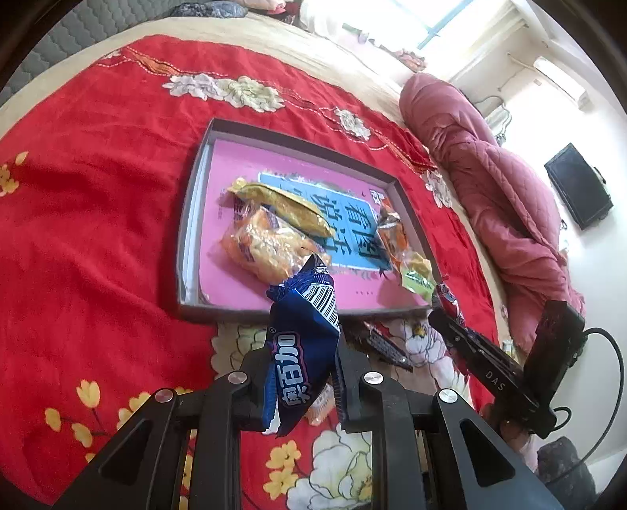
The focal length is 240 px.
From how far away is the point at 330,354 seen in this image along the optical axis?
97 mm

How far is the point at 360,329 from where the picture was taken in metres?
0.188

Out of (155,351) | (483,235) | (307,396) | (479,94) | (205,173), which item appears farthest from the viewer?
(479,94)

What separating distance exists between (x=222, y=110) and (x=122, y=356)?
1.079 ft

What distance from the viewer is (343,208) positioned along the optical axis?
307 mm

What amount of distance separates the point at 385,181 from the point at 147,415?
410mm

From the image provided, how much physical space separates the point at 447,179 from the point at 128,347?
898 millimetres

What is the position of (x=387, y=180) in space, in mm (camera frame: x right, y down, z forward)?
(124, -125, 381)

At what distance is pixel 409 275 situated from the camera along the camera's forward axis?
0.260 m

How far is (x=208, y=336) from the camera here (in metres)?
0.150

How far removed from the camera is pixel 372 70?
1.157 meters

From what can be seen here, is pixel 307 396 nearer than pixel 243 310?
Yes

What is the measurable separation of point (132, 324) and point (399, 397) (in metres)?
0.157

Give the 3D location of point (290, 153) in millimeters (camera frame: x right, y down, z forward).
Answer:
(-30, -135, 305)

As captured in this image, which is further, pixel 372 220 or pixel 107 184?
pixel 372 220

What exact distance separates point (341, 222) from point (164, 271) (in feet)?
0.663

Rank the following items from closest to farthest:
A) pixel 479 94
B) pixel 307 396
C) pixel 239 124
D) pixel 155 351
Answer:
pixel 307 396 < pixel 155 351 < pixel 239 124 < pixel 479 94

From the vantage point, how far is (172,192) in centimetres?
18.6

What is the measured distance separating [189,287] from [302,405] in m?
0.115

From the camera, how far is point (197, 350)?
0.466ft

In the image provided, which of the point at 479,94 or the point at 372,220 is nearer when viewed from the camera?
the point at 372,220

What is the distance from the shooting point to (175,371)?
127 mm

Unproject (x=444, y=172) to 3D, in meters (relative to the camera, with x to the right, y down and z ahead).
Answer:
(0.461, -0.295, 0.737)
